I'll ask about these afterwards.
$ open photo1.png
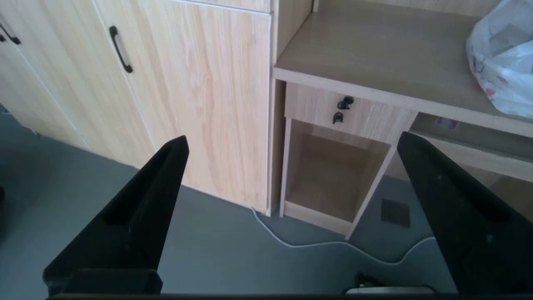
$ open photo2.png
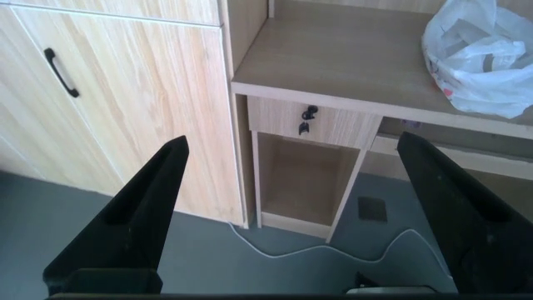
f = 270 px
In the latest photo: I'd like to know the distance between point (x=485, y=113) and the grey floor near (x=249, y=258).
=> Around 848 mm
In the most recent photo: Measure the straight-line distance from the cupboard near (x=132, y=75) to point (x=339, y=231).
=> Around 905 mm
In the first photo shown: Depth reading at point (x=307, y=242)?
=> Around 1067 mm
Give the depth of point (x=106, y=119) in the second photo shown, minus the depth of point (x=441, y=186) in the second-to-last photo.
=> 635 mm
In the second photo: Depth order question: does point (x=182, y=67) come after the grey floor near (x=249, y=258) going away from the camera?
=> No
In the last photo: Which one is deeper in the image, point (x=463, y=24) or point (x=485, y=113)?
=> Point (x=463, y=24)
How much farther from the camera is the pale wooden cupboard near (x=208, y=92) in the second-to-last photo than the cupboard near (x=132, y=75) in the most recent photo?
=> 107 mm
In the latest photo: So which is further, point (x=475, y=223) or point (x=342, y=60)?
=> Point (x=342, y=60)
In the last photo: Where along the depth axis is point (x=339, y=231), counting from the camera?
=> Around 1092 mm
